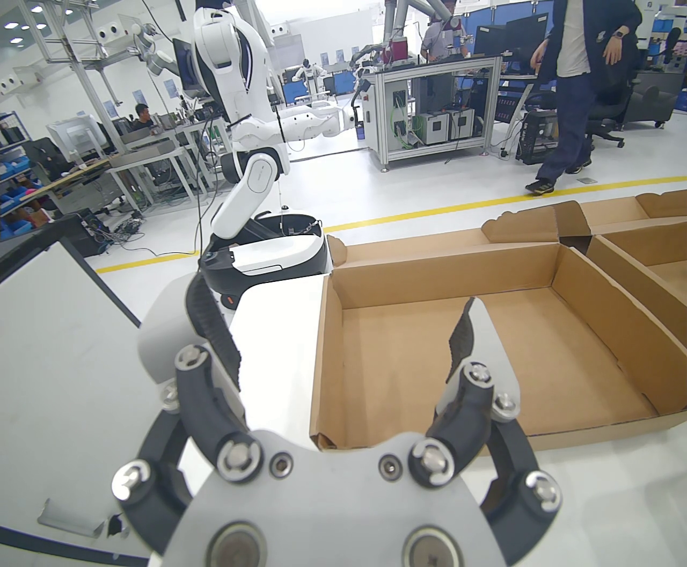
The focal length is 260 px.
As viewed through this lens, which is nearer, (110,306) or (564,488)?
(564,488)

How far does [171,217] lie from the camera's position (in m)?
2.823

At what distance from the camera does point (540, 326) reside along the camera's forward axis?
30.5cm

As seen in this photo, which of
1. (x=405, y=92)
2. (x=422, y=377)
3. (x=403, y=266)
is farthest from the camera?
(x=405, y=92)

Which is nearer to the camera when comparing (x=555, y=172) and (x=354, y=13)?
(x=555, y=172)

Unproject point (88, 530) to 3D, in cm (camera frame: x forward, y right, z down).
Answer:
(31.3, -35.0, 34.6)

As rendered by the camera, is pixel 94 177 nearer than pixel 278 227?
No

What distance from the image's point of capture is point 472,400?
7.4 centimetres

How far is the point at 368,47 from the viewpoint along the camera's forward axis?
310.4 cm

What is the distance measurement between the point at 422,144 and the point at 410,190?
33.43 inches

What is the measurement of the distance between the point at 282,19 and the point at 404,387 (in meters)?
5.940

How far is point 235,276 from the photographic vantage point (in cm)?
131.1

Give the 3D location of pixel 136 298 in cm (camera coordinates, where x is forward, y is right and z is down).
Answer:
(182.1, -145.4, 8.5)

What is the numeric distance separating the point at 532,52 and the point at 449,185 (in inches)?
55.13

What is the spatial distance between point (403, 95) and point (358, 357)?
3014 millimetres

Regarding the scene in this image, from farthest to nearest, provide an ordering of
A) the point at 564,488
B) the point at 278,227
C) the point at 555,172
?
the point at 555,172 → the point at 278,227 → the point at 564,488

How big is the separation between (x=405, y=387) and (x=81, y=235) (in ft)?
10.904

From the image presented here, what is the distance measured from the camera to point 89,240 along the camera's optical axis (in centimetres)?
238.1

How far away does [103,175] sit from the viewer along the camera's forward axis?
9.578 ft

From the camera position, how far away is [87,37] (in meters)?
2.538

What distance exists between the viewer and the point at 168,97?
400.0 cm

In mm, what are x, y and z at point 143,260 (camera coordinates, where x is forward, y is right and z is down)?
(2239, -1716, -242)

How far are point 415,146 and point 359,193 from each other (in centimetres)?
95.0
